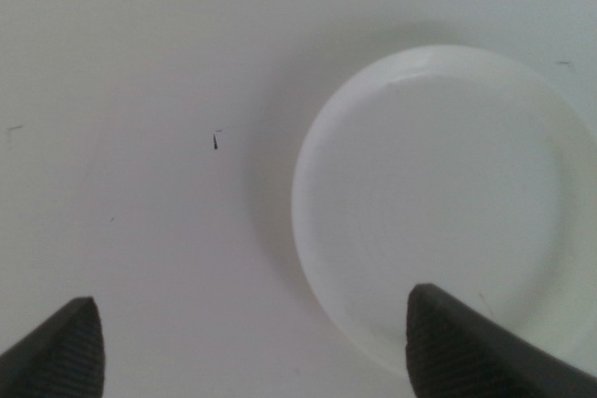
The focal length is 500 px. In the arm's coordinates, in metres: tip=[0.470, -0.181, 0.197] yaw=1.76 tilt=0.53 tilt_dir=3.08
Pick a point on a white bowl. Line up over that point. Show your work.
White bowl: pixel (442, 210)
Going straight down, the gripper lands at: (213, 297)
Gap right in the picture ~ 0.137 m
Gap up in the picture ~ 0.047 m
Picture right, in the arm's axes = (cos(yaw), sin(yaw)) = (cos(1.76), sin(1.76)) = (-0.188, 0.982)
Picture up, in the arm's axes = (-sin(yaw), cos(yaw)) = (-0.982, -0.188)
Move = gap right * picture right + gap up * picture up = 0.137 * (-0.188, 0.982) + 0.047 * (-0.982, -0.188) = (-0.072, 0.126) m
New position = tip + move = (0.470, -0.181) + (-0.072, 0.126) = (0.398, -0.055) m
Distance to move = sqrt((-0.072)**2 + 0.126**2) = 0.145 m
Lined up to begin with (within 0.02 m)? 0.145 >= 0.02, so no
